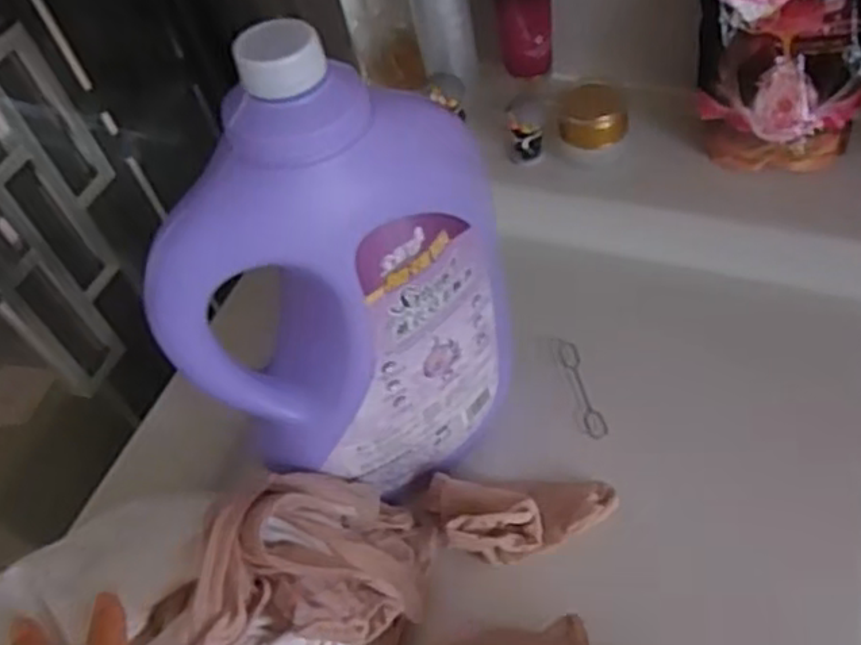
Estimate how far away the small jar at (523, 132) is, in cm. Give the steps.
Edge pixels: (523, 93), (531, 162)
Real size ≈ 5.4 cm
Apparent size = √((531 − 523)² + (162 − 93)²) = 69 px
Focal length ≈ 850 px
Distance from the camera = focal length × real size / apparent size = 850 × 5.4 / 69 = 66.5 cm
